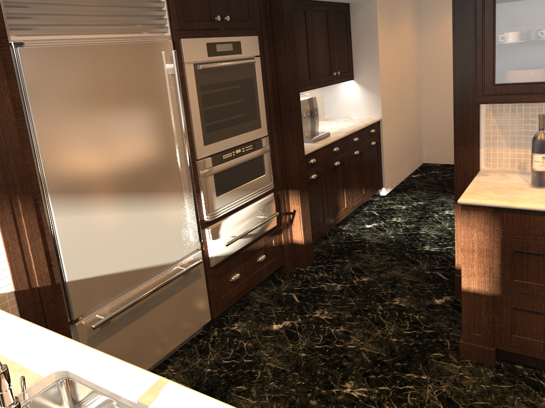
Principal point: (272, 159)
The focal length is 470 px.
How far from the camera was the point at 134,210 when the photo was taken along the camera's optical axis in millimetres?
2421

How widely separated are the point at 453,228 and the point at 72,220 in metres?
3.36

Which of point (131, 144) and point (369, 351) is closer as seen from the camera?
point (131, 144)

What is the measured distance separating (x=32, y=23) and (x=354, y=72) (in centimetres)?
384

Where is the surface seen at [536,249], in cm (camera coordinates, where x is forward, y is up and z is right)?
(224, -43, 126)

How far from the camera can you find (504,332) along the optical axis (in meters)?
2.41

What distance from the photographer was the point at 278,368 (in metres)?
2.61

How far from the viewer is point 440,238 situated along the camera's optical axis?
411 cm

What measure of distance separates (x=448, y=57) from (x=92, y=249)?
17.5 ft

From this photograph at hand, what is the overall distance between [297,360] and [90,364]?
5.25 feet

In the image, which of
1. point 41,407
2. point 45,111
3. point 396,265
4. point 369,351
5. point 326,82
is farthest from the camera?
point 326,82

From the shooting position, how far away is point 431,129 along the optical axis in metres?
6.49

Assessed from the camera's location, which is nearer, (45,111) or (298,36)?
(45,111)

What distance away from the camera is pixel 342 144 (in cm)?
444

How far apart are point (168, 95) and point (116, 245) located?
0.84 metres

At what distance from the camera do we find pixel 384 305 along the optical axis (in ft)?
10.3

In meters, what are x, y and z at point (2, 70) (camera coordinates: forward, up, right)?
(1.84, 0.35, -1.06)

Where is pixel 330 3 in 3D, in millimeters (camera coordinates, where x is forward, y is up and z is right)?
(4723, 1573, 580)

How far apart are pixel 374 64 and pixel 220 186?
9.38ft

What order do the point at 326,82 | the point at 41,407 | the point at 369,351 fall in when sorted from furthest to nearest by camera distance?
the point at 326,82 → the point at 369,351 → the point at 41,407

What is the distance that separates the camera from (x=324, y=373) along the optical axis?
2.54 m

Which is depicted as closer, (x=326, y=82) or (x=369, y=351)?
(x=369, y=351)

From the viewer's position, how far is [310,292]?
3.40 meters
